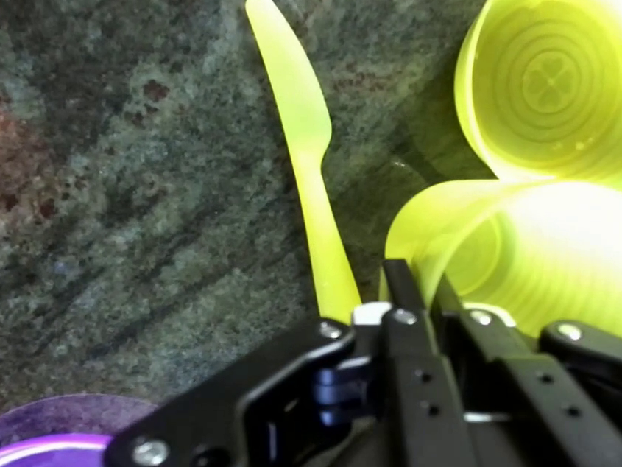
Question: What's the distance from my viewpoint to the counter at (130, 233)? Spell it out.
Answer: twenty-six centimetres

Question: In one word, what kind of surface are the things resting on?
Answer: Countertop

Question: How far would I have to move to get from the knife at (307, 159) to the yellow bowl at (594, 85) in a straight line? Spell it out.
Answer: fifteen centimetres

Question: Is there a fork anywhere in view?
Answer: No, there's no fork.

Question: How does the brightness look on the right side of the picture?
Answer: Very bright and somewhat overexposed

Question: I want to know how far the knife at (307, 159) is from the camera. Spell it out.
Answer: twenty-six centimetres

